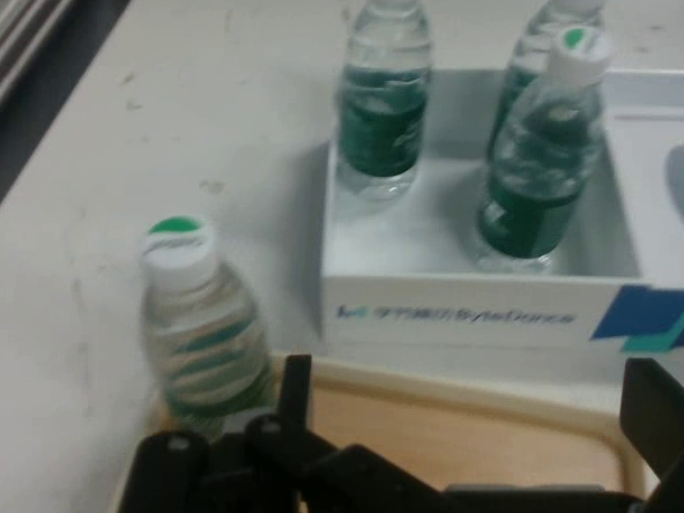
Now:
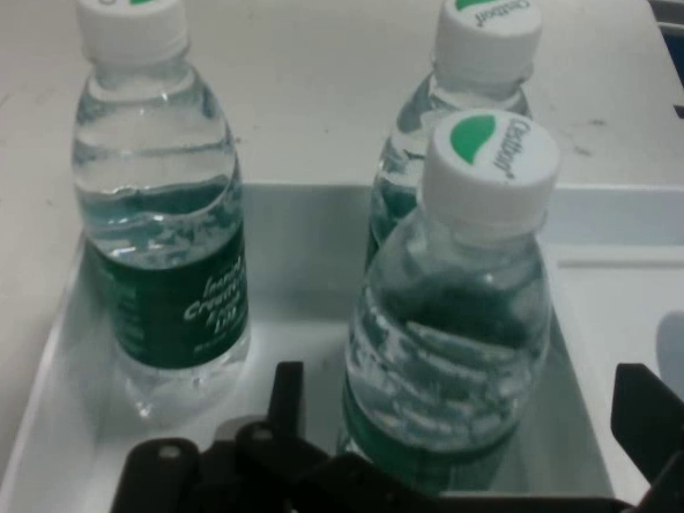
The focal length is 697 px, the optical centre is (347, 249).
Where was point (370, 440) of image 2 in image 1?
[505, 200]
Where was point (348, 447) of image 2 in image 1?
[489, 210]
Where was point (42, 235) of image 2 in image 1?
[274, 105]
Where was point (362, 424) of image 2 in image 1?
[500, 191]
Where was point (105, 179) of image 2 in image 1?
[366, 62]
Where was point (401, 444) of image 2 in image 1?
[523, 198]
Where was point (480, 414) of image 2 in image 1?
[565, 180]
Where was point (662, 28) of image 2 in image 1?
out of view
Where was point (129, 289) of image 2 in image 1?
[369, 126]
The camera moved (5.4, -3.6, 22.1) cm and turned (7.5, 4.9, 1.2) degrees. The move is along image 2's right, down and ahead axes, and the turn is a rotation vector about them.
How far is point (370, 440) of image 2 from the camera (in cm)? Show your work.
In image 1: (505, 200)
Lens distortion: small
Corrected for the turn = (505, 200) rotated by (-7.5, -4.9, -1.2) degrees = (443, 289)
Shift in y = 289 − 440 = -151 px
Pixels from centre = 289 − 249 = 40 px
Depth = (focal length × move down − pixels from centre × move ahead) / shift = (697 × (-3.6) − 40 × 22.1) / (-151) = (-2509.2 − 884) / (-151) = -3393.2 / (-151) = 22.5 cm
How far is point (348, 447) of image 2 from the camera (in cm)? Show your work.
In image 1: (489, 210)
Lens distortion: small
Corrected for the turn = (489, 210) rotated by (-7.5, -4.9, -1.2) degrees = (428, 299)
Shift in y = 299 − 447 = -148 px
Pixels from centre = 299 − 249 = 50 px
Depth = (focal length × move down − pixels from centre × move ahead) / shift = (697 × (-3.6) − 50 × 22.1) / (-148) = (-2509.2 − 1105) / (-148) = -3614.2 / (-148) = 24.4 cm
